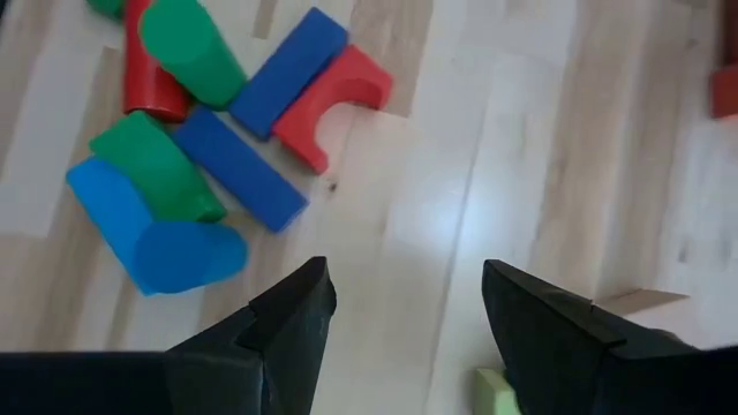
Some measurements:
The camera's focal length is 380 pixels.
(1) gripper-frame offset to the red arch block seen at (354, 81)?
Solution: Move the gripper 2.1 cm left, 5.0 cm up and 10.6 cm forward.
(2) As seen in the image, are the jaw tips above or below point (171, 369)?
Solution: The jaw tips appear above point (171, 369) in the image.
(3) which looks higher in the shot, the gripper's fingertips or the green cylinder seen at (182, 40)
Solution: The green cylinder seen at (182, 40) is higher in the shot.
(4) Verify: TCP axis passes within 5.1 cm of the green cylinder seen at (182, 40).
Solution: No
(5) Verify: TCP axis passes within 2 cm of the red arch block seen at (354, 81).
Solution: No
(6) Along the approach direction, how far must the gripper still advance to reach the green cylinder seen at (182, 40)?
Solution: 7.2 cm in the pointing direction.
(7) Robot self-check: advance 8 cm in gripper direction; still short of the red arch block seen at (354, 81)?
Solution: Yes
